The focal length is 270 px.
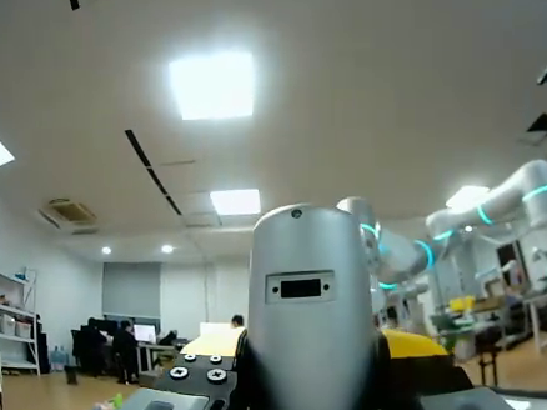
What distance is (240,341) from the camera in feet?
0.30

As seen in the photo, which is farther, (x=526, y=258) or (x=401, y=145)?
(x=526, y=258)

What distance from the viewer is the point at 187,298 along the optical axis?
4.85m

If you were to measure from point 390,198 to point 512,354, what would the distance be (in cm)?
295.8

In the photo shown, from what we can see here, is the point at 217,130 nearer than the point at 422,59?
No

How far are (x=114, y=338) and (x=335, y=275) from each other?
534.6 cm

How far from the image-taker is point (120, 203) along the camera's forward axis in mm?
3191

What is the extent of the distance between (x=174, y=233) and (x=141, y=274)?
186.2 cm

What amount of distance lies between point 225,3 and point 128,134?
4.804 ft

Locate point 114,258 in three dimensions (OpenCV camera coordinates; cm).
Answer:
(-354.8, 108.1, 497.9)

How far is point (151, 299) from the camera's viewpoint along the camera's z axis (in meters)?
4.82

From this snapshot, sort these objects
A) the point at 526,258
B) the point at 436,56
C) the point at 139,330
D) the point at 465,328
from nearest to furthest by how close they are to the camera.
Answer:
the point at 436,56 → the point at 465,328 → the point at 526,258 → the point at 139,330

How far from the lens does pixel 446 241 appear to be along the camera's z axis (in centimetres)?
66.2

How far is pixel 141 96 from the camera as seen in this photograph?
1794mm

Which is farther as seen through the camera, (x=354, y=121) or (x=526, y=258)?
(x=526, y=258)

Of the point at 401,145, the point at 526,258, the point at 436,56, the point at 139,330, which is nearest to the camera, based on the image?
the point at 436,56

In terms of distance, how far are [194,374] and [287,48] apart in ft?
6.12

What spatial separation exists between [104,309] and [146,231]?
2.54 meters

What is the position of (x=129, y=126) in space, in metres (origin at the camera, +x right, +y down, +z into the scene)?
(-1.316, -0.697, 2.054)

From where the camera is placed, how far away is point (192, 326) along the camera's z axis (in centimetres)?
460.3

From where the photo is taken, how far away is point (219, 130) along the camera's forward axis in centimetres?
226.2

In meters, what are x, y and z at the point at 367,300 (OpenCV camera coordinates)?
(0.033, 0.034, 0.086)

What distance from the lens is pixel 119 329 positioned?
13.058 ft
